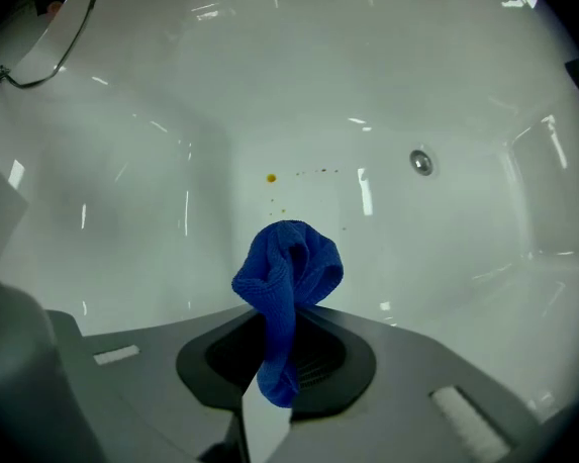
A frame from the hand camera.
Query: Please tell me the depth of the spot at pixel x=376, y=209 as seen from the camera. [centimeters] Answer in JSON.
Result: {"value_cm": 27.4}
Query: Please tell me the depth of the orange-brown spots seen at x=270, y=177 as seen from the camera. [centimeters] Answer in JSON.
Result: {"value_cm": 28.8}
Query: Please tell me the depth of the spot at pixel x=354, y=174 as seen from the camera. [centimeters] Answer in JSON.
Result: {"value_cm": 28.1}
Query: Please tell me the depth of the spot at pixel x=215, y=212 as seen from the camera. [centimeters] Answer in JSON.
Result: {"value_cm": 28.2}
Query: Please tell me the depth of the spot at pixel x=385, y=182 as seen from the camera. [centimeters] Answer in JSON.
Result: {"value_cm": 27.9}
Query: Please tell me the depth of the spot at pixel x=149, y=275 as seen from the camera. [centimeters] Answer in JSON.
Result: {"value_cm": 23.9}
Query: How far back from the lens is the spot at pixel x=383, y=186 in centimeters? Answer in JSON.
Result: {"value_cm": 27.8}
